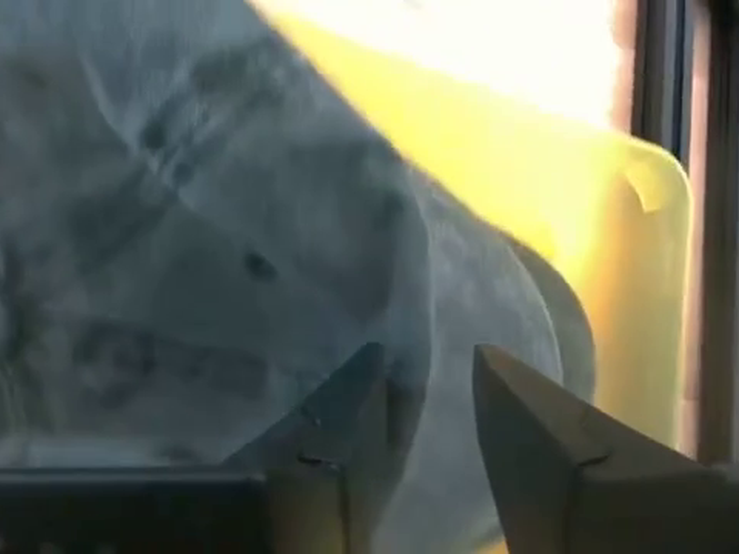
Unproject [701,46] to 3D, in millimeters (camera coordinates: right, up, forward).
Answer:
(192, 133, 279)

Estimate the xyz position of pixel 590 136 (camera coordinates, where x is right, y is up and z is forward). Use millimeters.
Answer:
(114, 72, 251)

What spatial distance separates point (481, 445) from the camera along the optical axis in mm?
97

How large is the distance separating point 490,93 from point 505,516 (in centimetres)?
21.0

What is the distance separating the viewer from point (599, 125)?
0.886ft

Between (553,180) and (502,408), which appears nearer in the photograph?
(502,408)

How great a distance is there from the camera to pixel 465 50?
248 millimetres

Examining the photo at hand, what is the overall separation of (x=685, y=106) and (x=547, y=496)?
0.271 metres

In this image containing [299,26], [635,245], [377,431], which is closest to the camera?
[377,431]

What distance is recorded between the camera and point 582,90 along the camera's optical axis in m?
0.269

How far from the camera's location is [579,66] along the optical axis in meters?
0.270

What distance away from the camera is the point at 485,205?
0.237m

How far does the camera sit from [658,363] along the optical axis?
223 millimetres

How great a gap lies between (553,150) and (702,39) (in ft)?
0.422

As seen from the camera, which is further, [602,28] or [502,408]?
[602,28]

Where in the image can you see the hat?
(207,231)

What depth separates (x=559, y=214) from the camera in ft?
0.814

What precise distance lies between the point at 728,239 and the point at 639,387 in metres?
0.108
